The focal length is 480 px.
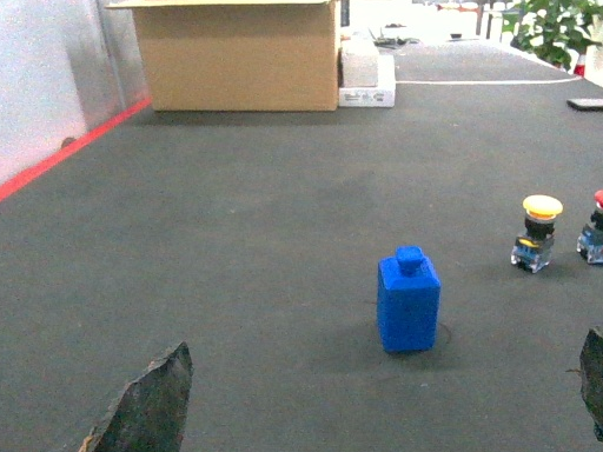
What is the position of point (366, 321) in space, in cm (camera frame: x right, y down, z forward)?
(6.3, 9.3, 45.2)

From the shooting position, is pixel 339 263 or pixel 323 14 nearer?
pixel 339 263

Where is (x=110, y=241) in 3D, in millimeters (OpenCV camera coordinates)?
(-247, 22, 638)

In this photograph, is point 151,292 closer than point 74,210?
Yes

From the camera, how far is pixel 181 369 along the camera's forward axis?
0.10 metres

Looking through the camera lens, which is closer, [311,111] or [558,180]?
[558,180]

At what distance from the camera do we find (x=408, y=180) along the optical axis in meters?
0.77

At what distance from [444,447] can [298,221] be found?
1.262ft

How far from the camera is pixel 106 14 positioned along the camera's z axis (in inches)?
47.47

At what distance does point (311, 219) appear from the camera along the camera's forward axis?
2.171 feet

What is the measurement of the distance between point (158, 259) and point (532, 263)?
0.43 meters

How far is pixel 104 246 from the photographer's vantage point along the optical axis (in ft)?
2.05

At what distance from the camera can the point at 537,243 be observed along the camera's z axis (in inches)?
19.26

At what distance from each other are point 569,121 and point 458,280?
0.75 metres

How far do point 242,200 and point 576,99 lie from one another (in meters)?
0.93

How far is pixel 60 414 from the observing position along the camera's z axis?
381 mm

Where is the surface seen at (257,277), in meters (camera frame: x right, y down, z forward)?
(-0.049, 0.058, 0.536)

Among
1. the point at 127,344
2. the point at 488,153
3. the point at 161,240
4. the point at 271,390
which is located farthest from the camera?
the point at 488,153

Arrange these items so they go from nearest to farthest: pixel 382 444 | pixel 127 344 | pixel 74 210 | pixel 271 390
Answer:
1. pixel 382 444
2. pixel 271 390
3. pixel 127 344
4. pixel 74 210

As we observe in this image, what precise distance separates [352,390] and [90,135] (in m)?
0.91

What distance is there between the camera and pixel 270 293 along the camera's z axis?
1.659 ft

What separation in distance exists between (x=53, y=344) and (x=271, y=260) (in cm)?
23.5

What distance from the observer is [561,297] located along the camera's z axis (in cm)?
46.6
